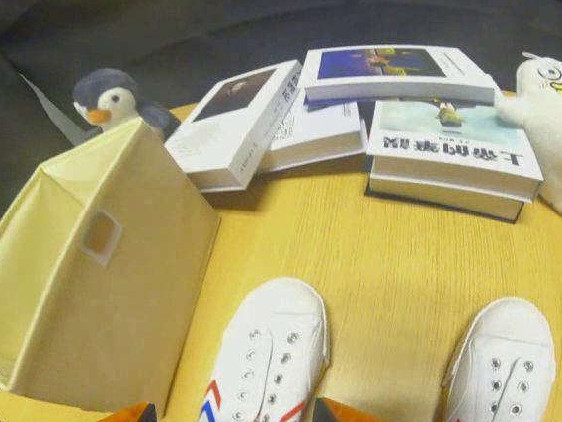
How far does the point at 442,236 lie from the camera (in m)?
0.29

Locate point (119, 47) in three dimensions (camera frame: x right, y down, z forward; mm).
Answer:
(-374, -510, 659)

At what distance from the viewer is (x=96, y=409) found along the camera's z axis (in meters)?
0.17

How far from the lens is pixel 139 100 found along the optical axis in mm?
447

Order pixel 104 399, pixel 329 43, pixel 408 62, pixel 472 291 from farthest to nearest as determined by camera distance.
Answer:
pixel 329 43 > pixel 408 62 > pixel 472 291 > pixel 104 399

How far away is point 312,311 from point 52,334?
187mm

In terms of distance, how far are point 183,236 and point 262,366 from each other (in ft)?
0.55

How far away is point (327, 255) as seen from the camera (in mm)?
315

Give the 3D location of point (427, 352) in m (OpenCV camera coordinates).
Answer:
(0.125, 0.122, 0.222)

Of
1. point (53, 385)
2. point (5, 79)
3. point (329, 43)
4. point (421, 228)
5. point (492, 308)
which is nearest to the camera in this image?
point (53, 385)

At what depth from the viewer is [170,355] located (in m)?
0.26

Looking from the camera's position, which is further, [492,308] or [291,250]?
[291,250]

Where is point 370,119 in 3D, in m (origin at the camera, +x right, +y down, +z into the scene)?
(0.104, -0.124, 0.352)

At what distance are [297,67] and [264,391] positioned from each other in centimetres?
49.1

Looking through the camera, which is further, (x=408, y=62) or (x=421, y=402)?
(x=408, y=62)

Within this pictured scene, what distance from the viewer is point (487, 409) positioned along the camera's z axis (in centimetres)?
13.9

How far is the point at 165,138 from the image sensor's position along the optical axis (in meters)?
0.48

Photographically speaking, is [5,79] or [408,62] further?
[5,79]

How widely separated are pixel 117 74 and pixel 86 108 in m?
0.07

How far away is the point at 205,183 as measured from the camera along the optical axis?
349 mm

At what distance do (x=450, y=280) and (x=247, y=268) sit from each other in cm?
20.5

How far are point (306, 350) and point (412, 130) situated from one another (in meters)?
0.26

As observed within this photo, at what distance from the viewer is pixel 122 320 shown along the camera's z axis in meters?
0.21
